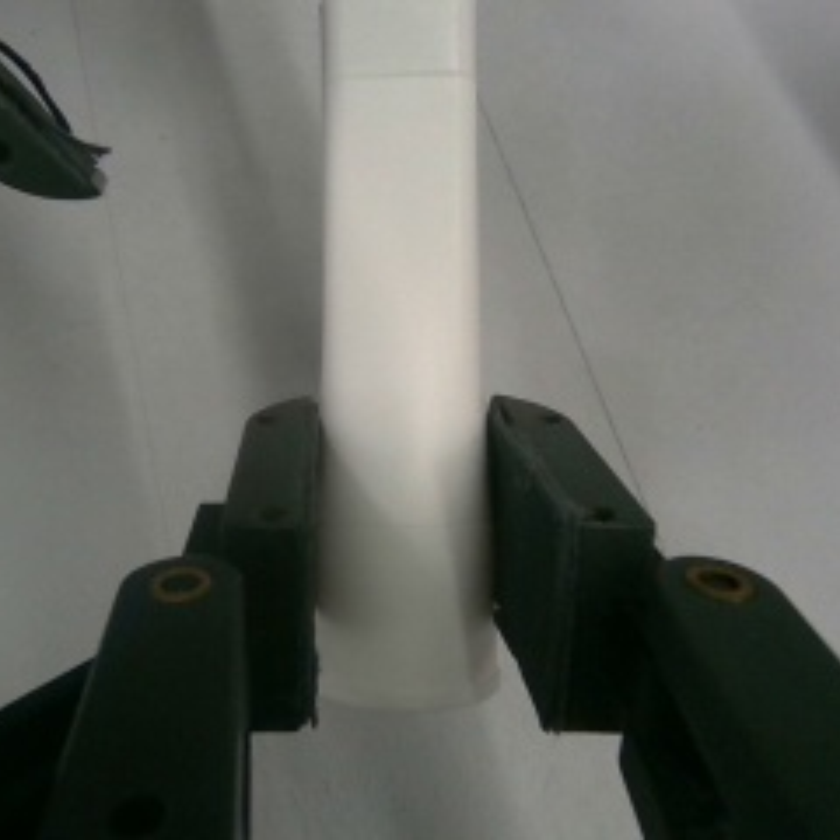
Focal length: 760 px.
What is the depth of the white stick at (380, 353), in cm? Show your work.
Physical span ≈ 1.7 cm
Opposite edges: (323, 353), (477, 353)
Span in the image = 477 - 323 = 154 px
Distance = focal length * physical span / span in the image = 760 * 1.7 / 154 = 8.4 cm
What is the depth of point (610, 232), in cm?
16.7
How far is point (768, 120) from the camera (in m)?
0.174
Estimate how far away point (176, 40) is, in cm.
19.3
